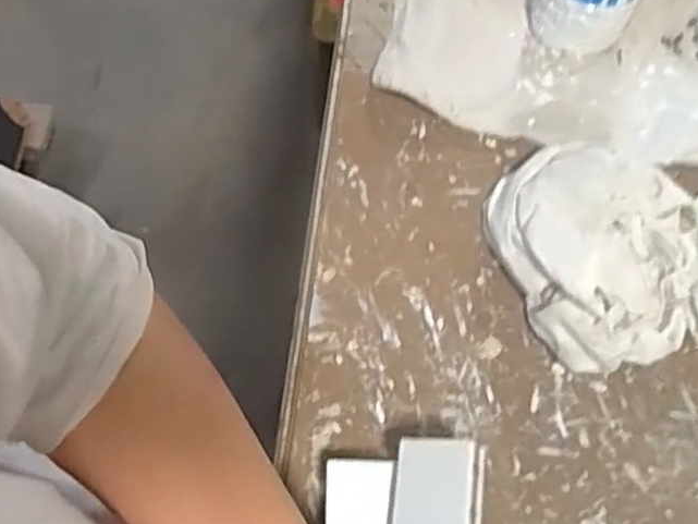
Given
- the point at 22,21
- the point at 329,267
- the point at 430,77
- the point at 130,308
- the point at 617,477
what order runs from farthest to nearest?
1. the point at 22,21
2. the point at 430,77
3. the point at 329,267
4. the point at 617,477
5. the point at 130,308

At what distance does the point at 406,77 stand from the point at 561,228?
155 mm

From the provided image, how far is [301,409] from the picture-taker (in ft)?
1.406

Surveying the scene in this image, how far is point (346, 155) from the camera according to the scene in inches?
19.64

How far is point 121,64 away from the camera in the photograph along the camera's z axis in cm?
175.4

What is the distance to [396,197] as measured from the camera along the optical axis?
0.488 m

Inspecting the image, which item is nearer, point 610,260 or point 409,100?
point 610,260

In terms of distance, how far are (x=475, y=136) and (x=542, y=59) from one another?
0.279 feet

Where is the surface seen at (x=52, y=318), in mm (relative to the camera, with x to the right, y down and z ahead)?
(-106, 20, 255)

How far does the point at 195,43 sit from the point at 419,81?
1.398 metres

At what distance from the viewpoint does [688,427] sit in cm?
43.6

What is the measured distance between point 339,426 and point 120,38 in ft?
5.318

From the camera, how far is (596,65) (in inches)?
20.81

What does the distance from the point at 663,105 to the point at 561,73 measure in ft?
0.237

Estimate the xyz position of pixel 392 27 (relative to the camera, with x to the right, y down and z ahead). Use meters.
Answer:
(0.032, -0.176, 0.552)

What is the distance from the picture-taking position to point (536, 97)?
1.689 ft

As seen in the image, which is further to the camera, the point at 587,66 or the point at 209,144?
the point at 209,144

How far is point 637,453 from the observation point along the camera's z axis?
1.404 feet

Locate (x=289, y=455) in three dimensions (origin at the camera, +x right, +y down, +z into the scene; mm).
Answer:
(-35, 111, 418)

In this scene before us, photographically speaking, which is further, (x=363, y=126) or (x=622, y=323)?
(x=363, y=126)

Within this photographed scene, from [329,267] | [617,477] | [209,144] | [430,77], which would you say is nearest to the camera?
[617,477]

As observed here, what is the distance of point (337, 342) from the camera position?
44.5 centimetres

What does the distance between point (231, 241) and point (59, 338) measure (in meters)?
1.321
